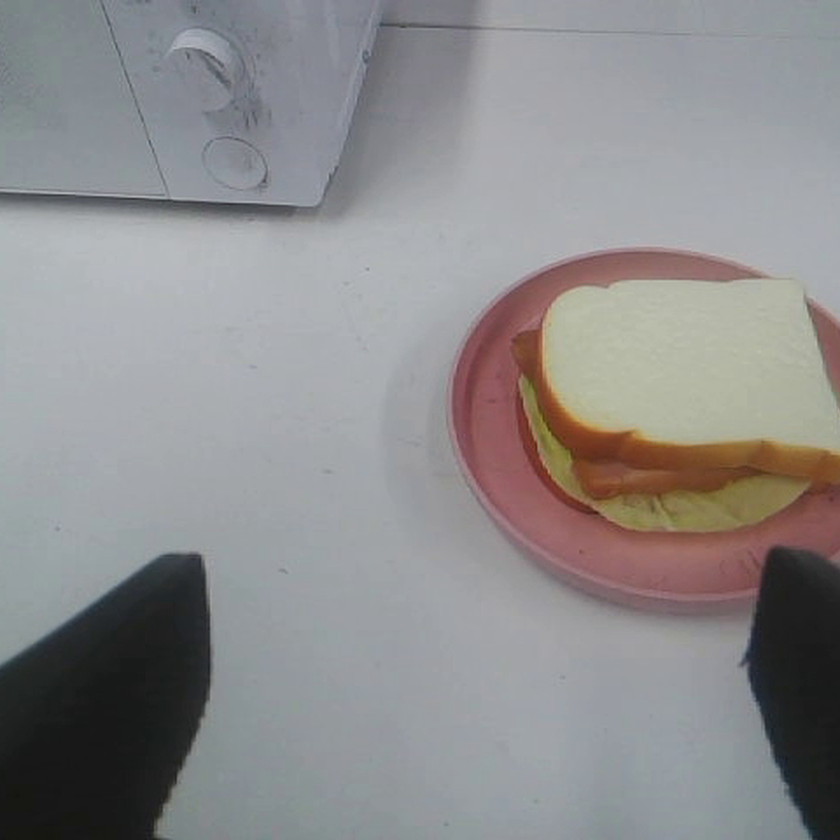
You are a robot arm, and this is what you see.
1. If the sandwich were packed so it is in the same image column as the round button seen at 230,158, would that mean pushing it left?
[1] no
[2] yes
[2]
2. Stitching this image onto the left end of a panorama, would the microwave seen at 179,100 sit nearer the stitch line than the far edge?
[1] no
[2] yes
[1]
3. If the image were cropped to keep only x < width / 2, would the part of the pink plate seen at 643,569 be cut out?
[1] no
[2] yes
[2]
4. With a close-up lens at one fixed working distance, which of the sandwich or the round button seen at 230,158 would take more scanning to image completely?
[1] the round button
[2] the sandwich
[2]
5. After rotating the image 180 degrees, does the sandwich appear to the left of the round button seen at 230,158?
[1] no
[2] yes
[2]
6. Would a negative result for the width of the sandwich minus the width of the round button seen at 230,158 indicate a calculation mistake?
[1] no
[2] yes
[2]
